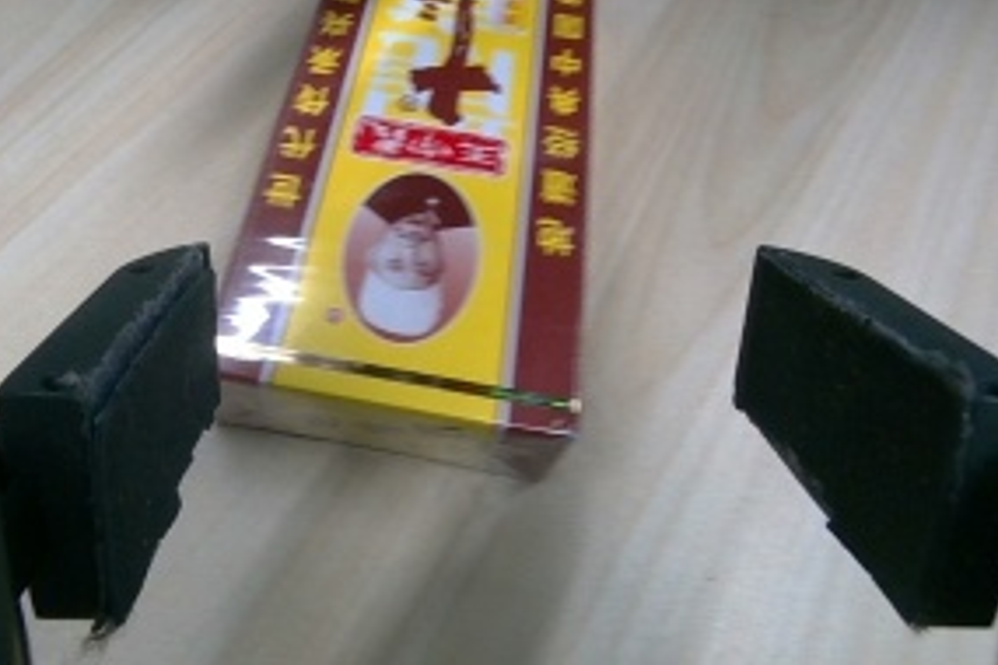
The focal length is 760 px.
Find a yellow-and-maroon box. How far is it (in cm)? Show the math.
Location: (404, 281)
Endpoints: (269, 162), (583, 214)
Size in pixels = √((583 − 269)² + (214 − 162)²) = 318 px
True size ≈ 5.8 cm
Depth = focal length × true size ÷ size in pixels = 760 × 5.8 ÷ 318 = 13.9 cm
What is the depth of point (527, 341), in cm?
12.5
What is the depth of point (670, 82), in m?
0.190
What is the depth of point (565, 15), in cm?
16.4
